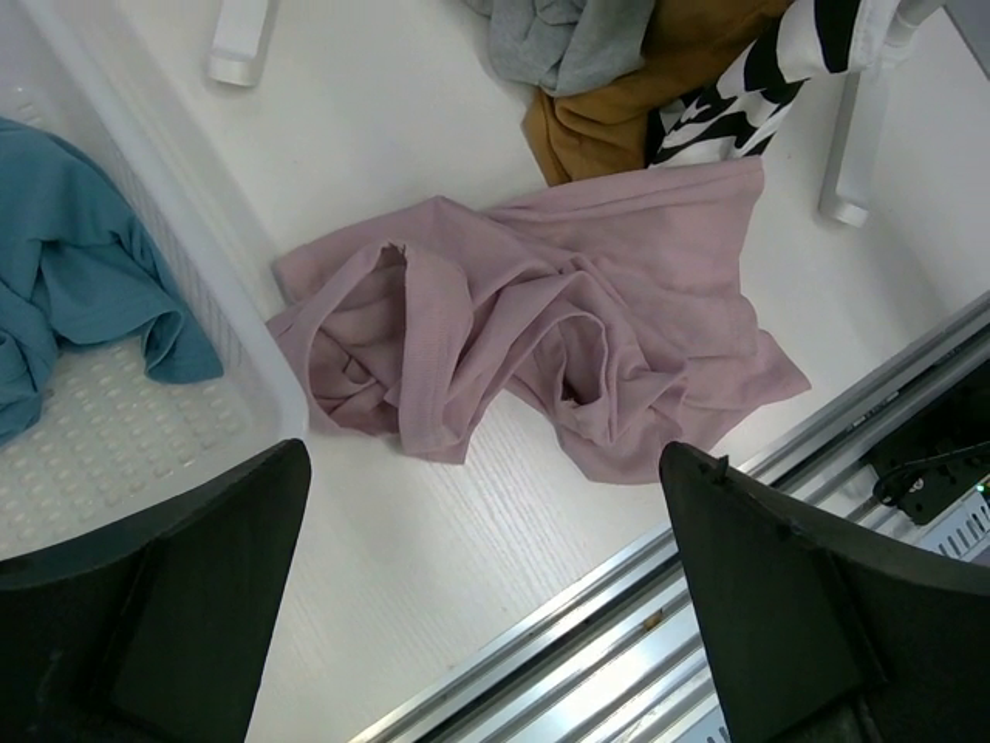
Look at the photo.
How far do I need to slide sideways to line up with the white perforated plastic basket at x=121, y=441? left 9.1 inches
The gripper must shift which way to line up with the ribbed pink garment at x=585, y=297, left or right? right
Find the depth of the ribbed pink garment. 15.5 inches
How much does the wrist need to advance for the fingertips to be even with the white perforated plastic basket? 5.0 inches
